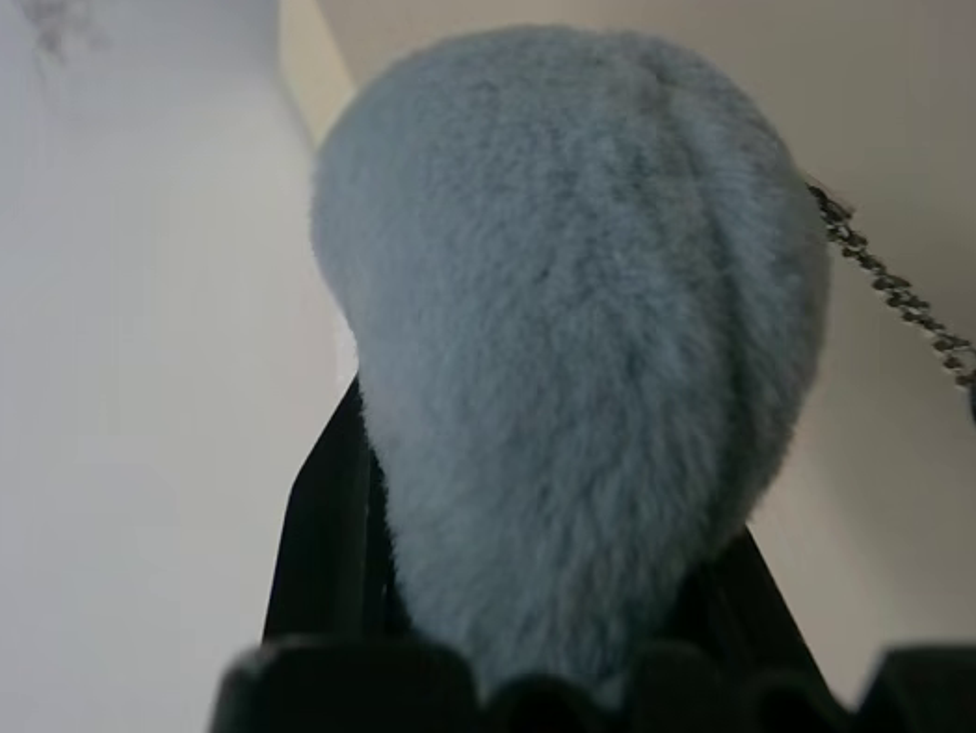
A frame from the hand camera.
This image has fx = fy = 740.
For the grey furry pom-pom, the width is 43 mm.
